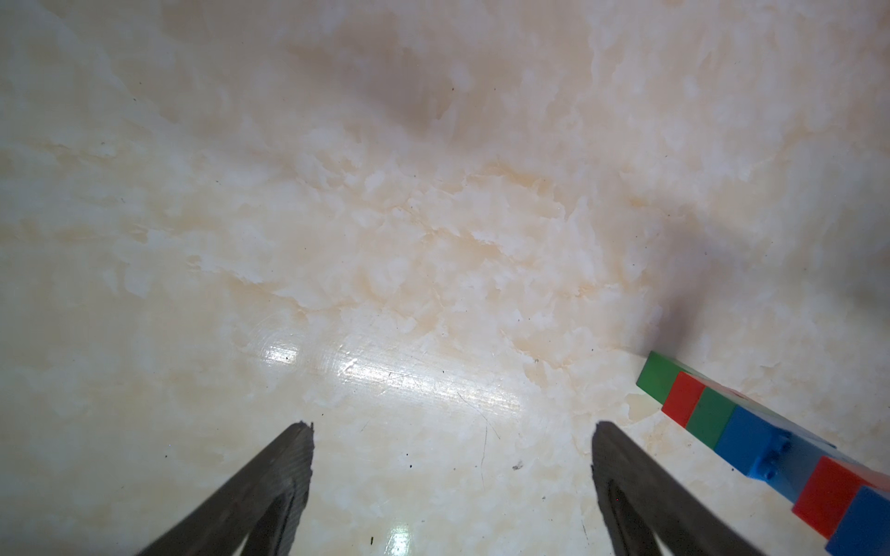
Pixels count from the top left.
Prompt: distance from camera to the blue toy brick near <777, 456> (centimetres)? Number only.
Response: 17.4

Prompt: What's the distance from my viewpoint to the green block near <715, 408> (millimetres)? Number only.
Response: 199

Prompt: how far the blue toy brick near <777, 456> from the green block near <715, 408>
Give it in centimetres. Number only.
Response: 3.2

